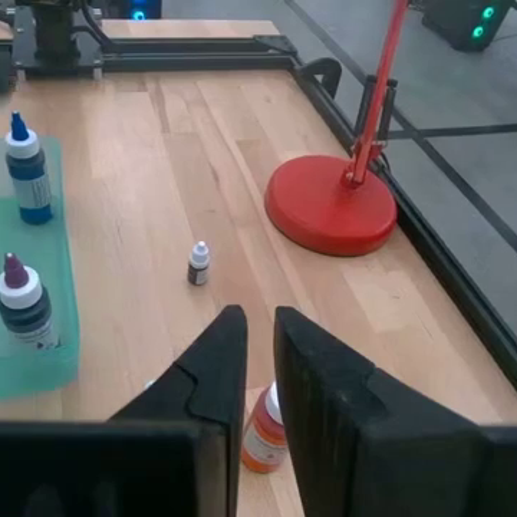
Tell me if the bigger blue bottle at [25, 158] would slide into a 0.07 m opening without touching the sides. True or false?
true

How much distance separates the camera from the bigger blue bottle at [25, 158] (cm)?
41.7 cm

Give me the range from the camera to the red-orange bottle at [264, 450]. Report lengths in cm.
31.3 cm

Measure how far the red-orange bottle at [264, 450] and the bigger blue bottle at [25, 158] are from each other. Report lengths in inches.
12.4 in

